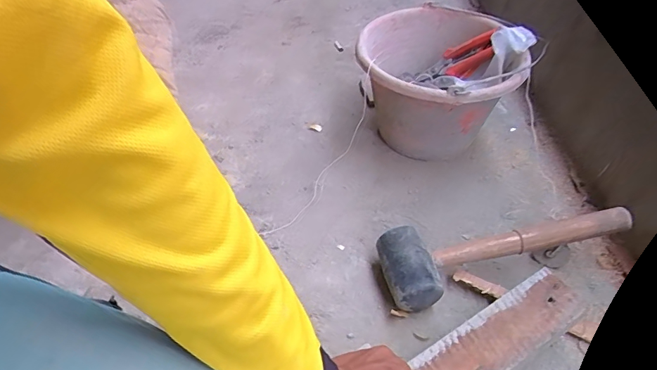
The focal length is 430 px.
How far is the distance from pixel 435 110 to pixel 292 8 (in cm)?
65.0

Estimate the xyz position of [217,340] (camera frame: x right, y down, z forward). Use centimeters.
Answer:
(-6.1, 8.6, 23.8)

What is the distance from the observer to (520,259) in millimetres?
565

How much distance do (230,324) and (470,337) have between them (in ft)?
0.945

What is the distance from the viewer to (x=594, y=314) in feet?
1.700

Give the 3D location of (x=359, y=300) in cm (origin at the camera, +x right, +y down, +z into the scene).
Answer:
(3.8, 14.0, 52.5)

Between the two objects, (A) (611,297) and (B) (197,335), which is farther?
(A) (611,297)

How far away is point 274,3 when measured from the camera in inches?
44.18

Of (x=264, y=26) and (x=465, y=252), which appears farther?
(x=264, y=26)

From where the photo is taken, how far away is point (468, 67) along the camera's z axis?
0.712m

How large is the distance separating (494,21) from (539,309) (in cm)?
47.6

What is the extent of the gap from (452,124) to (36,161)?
0.543m

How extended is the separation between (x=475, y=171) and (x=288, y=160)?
0.303 m

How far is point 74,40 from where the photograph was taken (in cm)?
15.4

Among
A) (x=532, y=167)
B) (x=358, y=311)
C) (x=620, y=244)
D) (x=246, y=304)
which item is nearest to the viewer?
(x=246, y=304)

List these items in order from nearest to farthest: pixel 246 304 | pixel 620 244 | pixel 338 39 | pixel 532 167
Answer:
pixel 246 304 → pixel 620 244 → pixel 532 167 → pixel 338 39

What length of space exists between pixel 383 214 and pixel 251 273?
0.408m

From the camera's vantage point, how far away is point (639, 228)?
57.4cm

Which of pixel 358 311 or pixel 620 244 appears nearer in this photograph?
pixel 358 311

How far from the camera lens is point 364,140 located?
723 millimetres

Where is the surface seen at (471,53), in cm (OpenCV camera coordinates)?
(23.8, -22.0, 71.7)

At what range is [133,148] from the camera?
17.4cm

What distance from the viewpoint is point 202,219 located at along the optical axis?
0.666 ft
